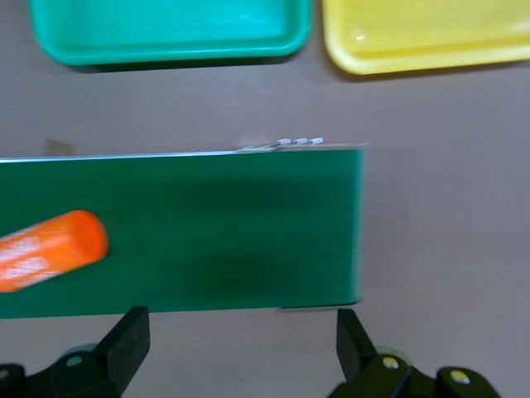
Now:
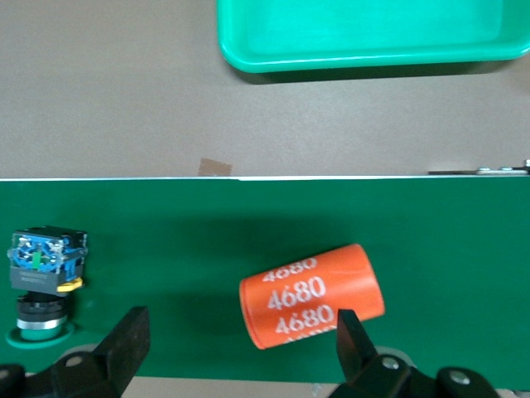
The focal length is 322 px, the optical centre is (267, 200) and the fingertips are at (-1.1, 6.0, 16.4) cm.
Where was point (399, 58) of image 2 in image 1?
[194, 54]
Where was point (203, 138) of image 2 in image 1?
[43, 121]
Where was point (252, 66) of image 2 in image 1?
[69, 59]
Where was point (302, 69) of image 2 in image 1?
[114, 62]
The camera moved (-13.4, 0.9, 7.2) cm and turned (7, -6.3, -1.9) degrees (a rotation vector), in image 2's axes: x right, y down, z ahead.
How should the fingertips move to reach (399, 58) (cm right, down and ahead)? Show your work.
In image 1: (194, 54)
Lens distortion: small
With the camera's turn undone = (194, 54) rotated by (-7, 6.3, 1.9) degrees = (237, 100)
Shift in x = 237 − 399 = -162 px
Pixels from centre = 237 − 267 = -30 px
Depth = (focal length × move right − pixels from centre × move ahead) ÷ shift = (322 × (-13.4) − (-30) × 7.2) ÷ (-162) = (-4314.8 − (-216)) ÷ (-162) = -4098.8 ÷ (-162) = 25.3 cm
Right of the camera ≈ 10.5 cm
Down from the camera ≈ -11.2 cm
Offset = (right, down, depth) − fingertips = (10.5, -11.2, 25.3) − (-1.1, 6.0, 16.4) = (11.6, -17.2, 8.9) cm
Is that point where the fingertips would close? no
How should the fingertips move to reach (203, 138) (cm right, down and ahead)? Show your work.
In image 1: (43, 121)
Lens distortion: small
With the camera's turn undone = (43, 121) rotated by (-7, 6.3, 1.9) degrees = (98, 159)
Shift in x = 98 − 203 = -105 px
Pixels from centre = 98 − 267 = -169 px
Depth = (focal length × move right − pixels from centre × move ahead) ÷ shift = (322 × (-13.4) − (-169) × 7.2) ÷ (-105) = (-4314.8 − (-1216.8)) ÷ (-105) = -3098 ÷ (-105) = 29.5 cm
Right of the camera = (x − centre x) × depth ÷ focal length = (203 − 267) × 29.5 ÷ 322 = -5.9 cm
Down from the camera = (y − centre y) × depth ÷ focal length = (138 − 200) × 29.5 ÷ 322 = -5.7 cm
Offset = (right, down, depth) − fingertips = (-5.9, -5.7, 29.5) − (-1.1, 6.0, 16.4) = (-4.8, -11.7, 13.1) cm
Is that point where the fingertips would close? no
